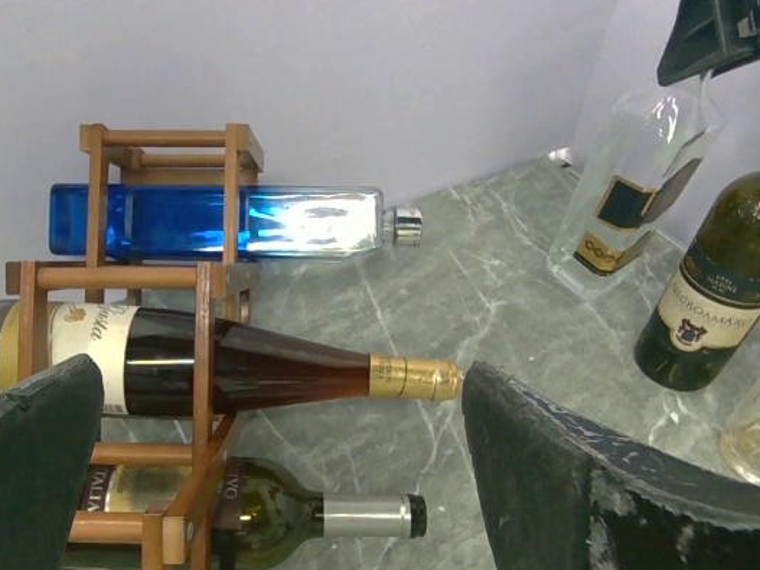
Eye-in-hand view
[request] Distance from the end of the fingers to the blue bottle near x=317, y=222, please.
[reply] ~0.375 metres.
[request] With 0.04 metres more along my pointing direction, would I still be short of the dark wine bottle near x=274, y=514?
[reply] Yes.
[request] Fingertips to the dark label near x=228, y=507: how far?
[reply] ~0.268 metres.
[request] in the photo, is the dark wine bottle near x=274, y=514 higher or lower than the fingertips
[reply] Lower.
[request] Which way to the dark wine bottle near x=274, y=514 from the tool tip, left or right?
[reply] Left.
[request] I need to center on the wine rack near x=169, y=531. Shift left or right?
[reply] Left.
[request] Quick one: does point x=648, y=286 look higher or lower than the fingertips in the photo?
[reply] Higher.
